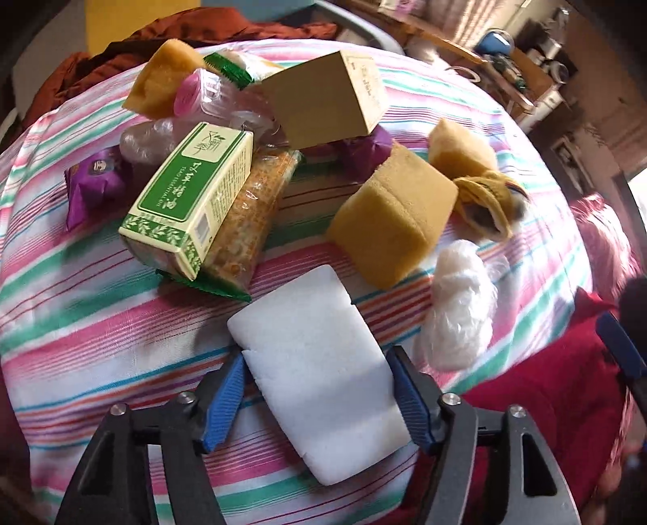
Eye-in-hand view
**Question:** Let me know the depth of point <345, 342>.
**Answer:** 4.4 inches.

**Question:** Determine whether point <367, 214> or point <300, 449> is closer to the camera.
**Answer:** Point <300, 449>.

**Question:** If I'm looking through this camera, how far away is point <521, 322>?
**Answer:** 6.8 inches.

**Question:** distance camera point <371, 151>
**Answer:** 6.2 inches.

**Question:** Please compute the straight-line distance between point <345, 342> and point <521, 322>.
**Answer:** 7.4 inches.

